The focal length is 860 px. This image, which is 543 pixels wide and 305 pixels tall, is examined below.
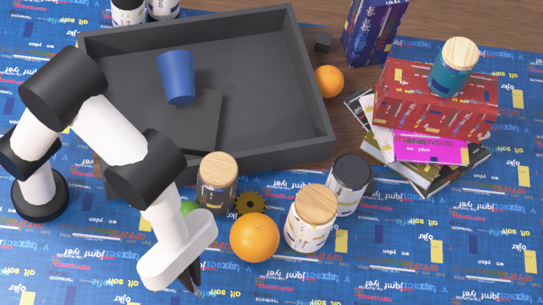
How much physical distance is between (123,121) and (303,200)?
41.9 centimetres

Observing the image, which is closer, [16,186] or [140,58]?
[16,186]

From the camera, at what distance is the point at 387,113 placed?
1477 mm

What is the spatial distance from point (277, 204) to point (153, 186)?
0.487 metres

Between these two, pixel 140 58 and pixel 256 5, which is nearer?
pixel 140 58

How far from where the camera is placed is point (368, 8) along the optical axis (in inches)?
58.67

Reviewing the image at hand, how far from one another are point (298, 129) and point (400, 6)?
0.933 feet

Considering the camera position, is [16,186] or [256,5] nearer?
[16,186]

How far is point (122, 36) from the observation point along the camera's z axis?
1.550 meters

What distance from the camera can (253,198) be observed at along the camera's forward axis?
1482 millimetres

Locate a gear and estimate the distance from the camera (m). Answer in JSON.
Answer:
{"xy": [250, 200], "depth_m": 1.479}

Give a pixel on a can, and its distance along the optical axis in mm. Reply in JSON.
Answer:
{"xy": [348, 181], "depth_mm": 1398}

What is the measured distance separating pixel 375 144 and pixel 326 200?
0.204 m

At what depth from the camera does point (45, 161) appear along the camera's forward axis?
1.296 meters

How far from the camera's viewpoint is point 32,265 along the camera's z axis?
4.586 ft

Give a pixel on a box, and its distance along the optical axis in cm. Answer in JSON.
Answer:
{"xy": [197, 123], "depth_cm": 152.5}

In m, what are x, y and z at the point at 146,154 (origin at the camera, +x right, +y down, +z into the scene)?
(-0.151, 0.003, 1.042)

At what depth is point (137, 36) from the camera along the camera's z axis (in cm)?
156.1

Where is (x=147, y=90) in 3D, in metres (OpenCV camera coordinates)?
(-0.227, -0.114, 1.571)

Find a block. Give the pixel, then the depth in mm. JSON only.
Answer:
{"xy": [323, 42], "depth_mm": 1635}

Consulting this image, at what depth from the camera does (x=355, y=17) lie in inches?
61.68
